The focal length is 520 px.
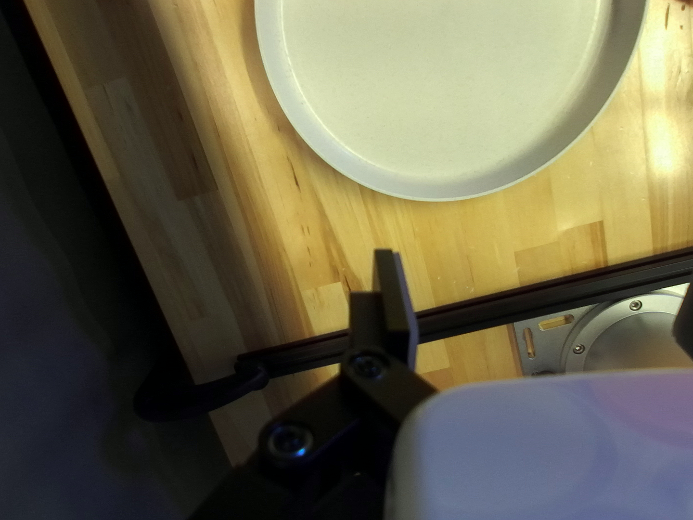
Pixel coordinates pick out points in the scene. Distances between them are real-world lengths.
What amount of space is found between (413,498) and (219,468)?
1.604 feet

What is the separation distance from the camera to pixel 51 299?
0.445 meters

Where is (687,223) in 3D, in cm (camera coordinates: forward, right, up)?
(40.1, 26.1, 2.8)

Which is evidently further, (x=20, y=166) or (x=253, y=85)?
(x=20, y=166)

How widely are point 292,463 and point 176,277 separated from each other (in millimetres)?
356

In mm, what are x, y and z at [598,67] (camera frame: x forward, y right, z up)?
(356, 171, 131)

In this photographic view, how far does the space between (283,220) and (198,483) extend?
29.4cm

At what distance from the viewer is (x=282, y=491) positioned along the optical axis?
86 mm

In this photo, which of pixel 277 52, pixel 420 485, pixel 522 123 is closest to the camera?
pixel 420 485

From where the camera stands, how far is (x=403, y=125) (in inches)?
14.68

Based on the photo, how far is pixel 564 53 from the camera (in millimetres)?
357

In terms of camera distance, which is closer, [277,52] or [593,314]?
[277,52]

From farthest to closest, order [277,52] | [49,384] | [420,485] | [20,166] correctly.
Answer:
[20,166]
[49,384]
[277,52]
[420,485]

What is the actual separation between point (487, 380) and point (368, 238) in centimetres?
16.8

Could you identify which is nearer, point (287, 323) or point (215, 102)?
point (215, 102)

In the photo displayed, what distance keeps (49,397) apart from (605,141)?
1.545 ft

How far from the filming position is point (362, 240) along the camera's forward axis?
40.8 centimetres

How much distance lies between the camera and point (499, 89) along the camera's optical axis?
0.365 m

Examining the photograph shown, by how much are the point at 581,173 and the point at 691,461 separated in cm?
36.0

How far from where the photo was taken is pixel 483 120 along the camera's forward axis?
37.2cm

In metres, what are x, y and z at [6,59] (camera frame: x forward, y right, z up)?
(0.446, -0.298, 0.176)

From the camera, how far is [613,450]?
0.221ft

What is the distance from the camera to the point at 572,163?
386 mm
